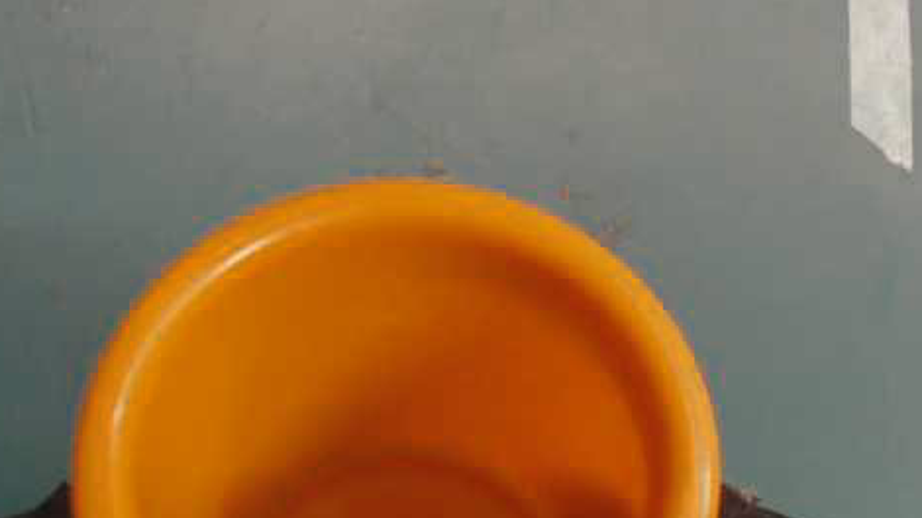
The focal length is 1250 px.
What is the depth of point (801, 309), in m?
0.232
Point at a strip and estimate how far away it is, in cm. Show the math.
Position in the image: (881, 65)
Edge pixels: (849, 70), (913, 69)
Size in the image = √((913 - 849)² + (70 - 69)²) = 64 px
Actual size ≈ 1.3 cm
Depth = focal length · actual size / size in the image = 1250 · 1.3 / 64 = 25.4 cm
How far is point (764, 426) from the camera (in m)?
0.227
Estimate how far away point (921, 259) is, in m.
0.234
